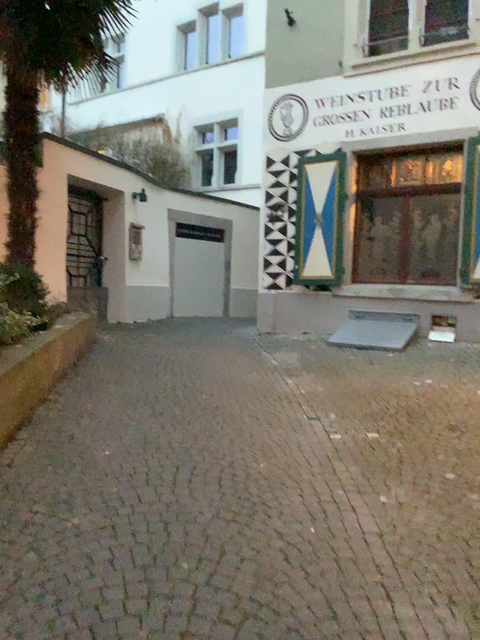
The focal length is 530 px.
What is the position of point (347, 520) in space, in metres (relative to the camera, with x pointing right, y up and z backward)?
(0.53, -1.01, -2.59)

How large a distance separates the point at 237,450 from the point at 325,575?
130cm

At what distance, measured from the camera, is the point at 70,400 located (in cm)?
413

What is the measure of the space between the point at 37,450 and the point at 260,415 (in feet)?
5.62

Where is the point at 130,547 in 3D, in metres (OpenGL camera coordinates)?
(-0.45, -0.96, -2.17)

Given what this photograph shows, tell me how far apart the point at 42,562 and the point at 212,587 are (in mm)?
661

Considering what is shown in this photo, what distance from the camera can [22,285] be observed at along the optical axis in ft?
15.0

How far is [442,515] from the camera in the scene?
2648 millimetres

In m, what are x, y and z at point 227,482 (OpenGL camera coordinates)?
(-0.06, -0.92, -2.88)

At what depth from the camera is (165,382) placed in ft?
16.2

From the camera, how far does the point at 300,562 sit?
86.3 inches

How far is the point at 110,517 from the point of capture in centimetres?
240

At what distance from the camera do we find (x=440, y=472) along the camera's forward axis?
10.4 feet

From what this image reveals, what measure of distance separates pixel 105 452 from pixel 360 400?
2.43 metres

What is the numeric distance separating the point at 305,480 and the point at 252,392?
185 centimetres

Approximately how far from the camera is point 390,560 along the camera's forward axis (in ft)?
7.41

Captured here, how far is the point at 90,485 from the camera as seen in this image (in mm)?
2707
